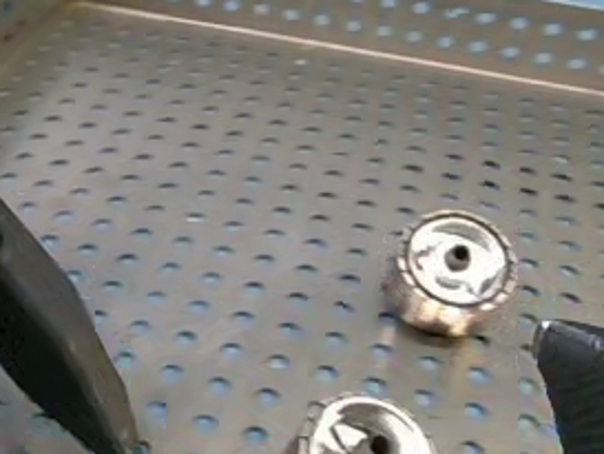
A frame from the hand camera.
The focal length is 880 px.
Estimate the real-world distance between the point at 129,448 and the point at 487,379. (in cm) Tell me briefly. They're about 14.3 centimetres apart.
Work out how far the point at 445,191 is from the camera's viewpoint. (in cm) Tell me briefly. 36.0 centimetres from the camera.
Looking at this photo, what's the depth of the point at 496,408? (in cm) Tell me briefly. Somewhere near 27.5 centimetres.
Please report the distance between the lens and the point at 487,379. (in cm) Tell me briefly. 28.4 centimetres.
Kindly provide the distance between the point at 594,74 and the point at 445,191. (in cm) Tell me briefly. approx 12.6 centimetres
